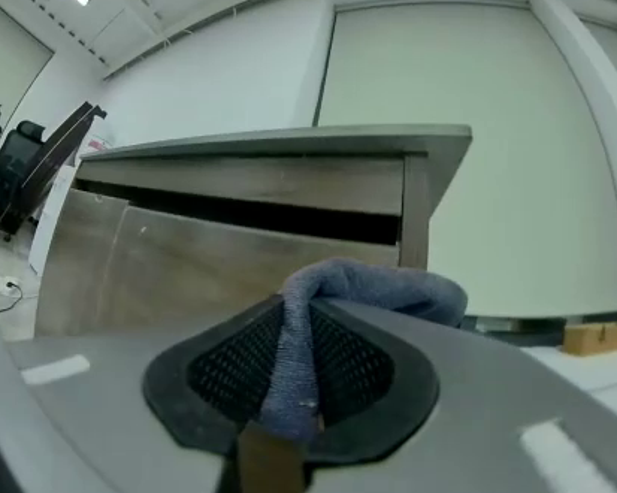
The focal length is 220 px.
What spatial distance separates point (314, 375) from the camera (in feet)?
0.371

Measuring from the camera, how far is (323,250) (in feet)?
0.542

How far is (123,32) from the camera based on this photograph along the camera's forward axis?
4.810 feet

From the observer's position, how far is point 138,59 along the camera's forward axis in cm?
186.7

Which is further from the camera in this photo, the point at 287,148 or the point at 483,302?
the point at 483,302

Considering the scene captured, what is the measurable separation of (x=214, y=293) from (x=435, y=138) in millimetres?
216

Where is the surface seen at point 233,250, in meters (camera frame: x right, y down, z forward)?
(-0.065, 0.005, 0.192)

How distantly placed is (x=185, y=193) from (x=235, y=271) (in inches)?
4.49

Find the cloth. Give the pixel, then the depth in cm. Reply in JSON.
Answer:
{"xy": [295, 357], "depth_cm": 11.1}

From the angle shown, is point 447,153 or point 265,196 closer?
point 447,153

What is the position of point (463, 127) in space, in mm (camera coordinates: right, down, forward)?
(112, -77, 125)

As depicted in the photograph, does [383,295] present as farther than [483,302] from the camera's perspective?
No

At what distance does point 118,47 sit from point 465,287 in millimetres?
4399

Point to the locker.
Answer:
[248,215]

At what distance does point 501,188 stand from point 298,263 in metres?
0.955

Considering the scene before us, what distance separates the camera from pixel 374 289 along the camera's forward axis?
11.4 cm

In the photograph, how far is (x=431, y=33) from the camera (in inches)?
33.62

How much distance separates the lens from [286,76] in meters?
0.919

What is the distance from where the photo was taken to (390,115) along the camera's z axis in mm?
909
